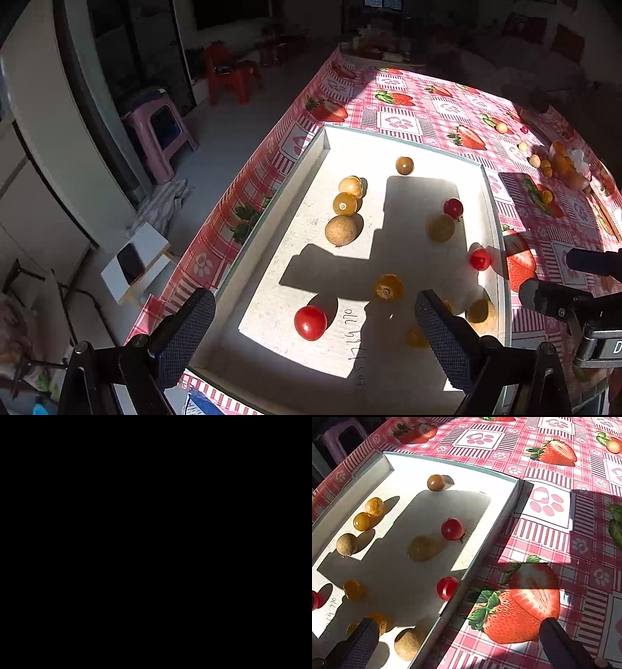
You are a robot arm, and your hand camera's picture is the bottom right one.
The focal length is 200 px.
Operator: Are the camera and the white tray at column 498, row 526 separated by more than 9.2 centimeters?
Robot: yes
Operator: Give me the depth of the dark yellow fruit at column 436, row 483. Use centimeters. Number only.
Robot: 23.8
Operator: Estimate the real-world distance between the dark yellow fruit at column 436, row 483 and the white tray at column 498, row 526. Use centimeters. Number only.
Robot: 10.1
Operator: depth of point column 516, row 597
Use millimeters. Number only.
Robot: 171
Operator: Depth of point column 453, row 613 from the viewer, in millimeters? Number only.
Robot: 163
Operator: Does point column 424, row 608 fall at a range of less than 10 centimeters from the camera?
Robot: no
